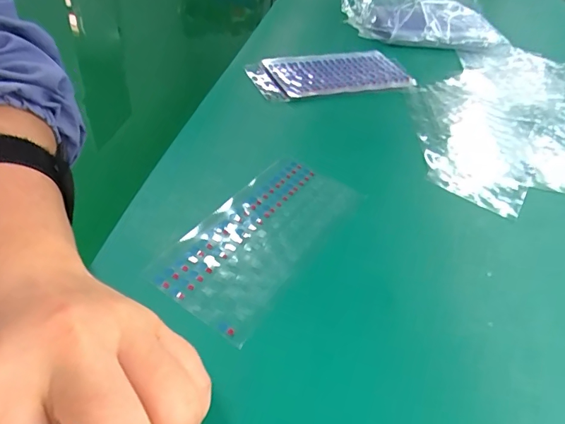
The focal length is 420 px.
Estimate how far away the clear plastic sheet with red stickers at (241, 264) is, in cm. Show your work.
Opposite edges: (306, 166), (190, 312)
Actual span ≈ 10.7 cm
Apparent span = sqrt((306 - 190)^2 + (312 - 166)^2) = 186 px
Depth = focal length * actual span / apparent span = 420 * 10.7 / 186 = 24.2 cm
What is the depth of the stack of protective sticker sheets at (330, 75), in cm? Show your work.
Opposite edges: (252, 83), (402, 68)
Actual span ≈ 13.7 cm
Apparent span = sqrt((402 - 252)^2 + (83 - 68)^2) = 151 px
Depth = focal length * actual span / apparent span = 420 * 13.7 / 151 = 38.1 cm
